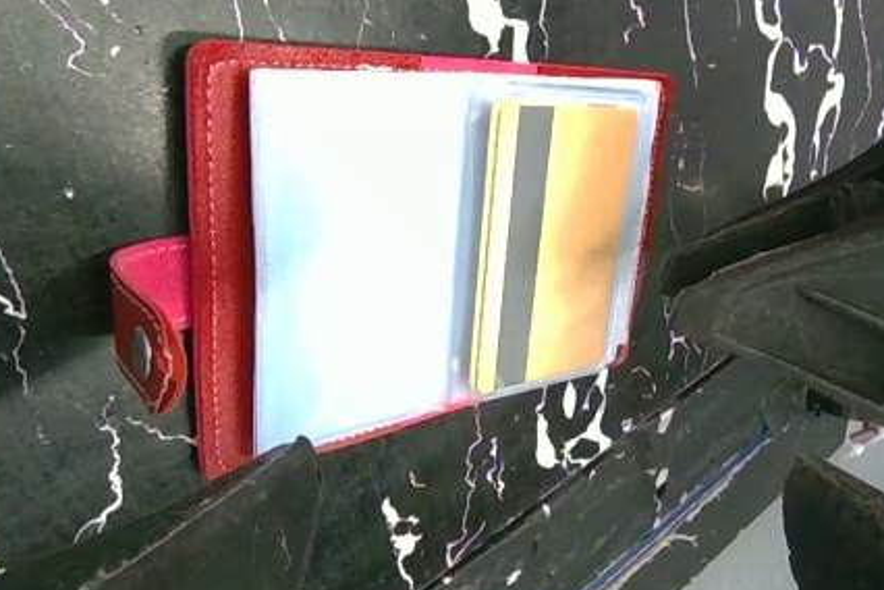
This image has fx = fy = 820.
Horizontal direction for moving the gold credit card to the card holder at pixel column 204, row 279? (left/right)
left

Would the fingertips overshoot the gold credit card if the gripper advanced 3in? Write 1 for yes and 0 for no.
0

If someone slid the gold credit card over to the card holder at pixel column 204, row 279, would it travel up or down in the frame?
down

